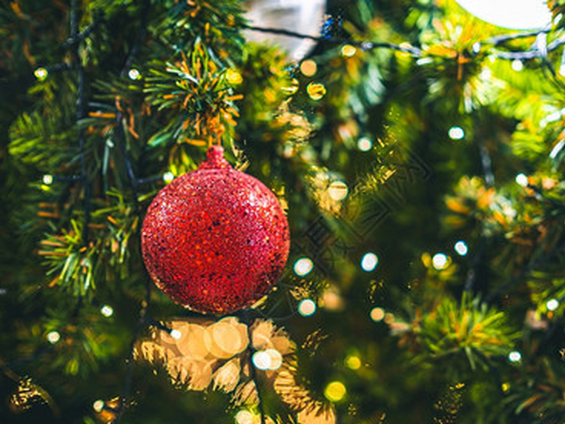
Depth of the red ornament ball @ (215, 238) from the viewer? Answer: around 42 cm
Depth of the spot at (203, 212) from the viewer? Answer: around 42 cm
Depth of the spot at (493, 126) from the viewer? Answer: around 60 cm
Depth of the spot at (393, 198) from the viewer? Answer: around 60 cm
Depth of the spot at (201, 102) from the viewer? Answer: around 46 cm
